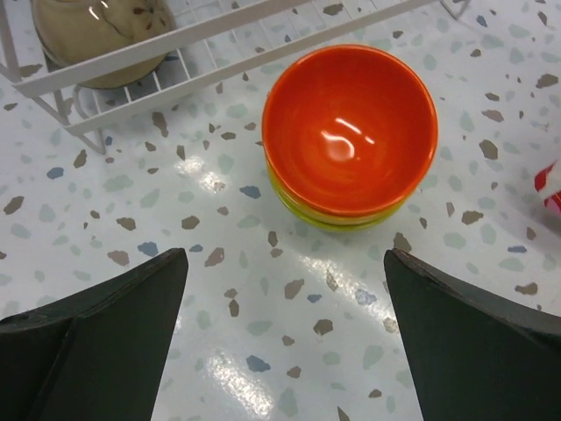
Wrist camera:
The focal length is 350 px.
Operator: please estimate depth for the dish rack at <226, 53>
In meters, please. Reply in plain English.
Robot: The dish rack at <226, 53> has a depth from the camera of 0.355 meters.
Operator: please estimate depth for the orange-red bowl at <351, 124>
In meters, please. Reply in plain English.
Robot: The orange-red bowl at <351, 124> has a depth from the camera of 0.246 meters.
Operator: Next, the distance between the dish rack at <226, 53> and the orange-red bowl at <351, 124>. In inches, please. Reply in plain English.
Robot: From the dish rack at <226, 53> to the orange-red bowl at <351, 124> it is 7.3 inches.
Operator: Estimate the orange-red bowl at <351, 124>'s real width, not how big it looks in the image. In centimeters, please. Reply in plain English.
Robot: The orange-red bowl at <351, 124> is approximately 10.9 centimeters in width.
